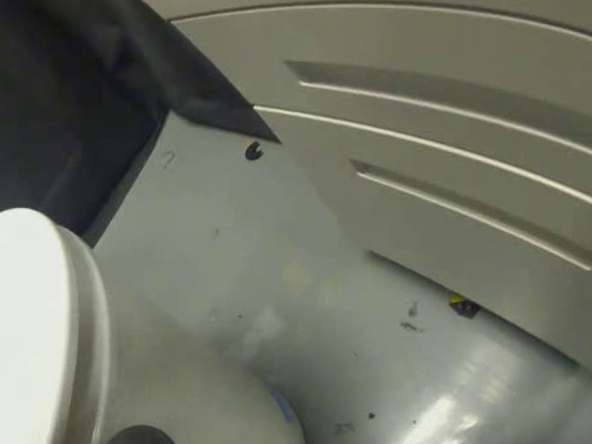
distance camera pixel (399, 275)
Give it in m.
0.601

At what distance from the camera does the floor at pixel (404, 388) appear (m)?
0.509

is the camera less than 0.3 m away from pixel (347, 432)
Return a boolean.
false

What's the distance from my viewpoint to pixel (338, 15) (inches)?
8.2

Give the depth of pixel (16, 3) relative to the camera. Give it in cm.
80.5

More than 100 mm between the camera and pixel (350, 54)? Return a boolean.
true

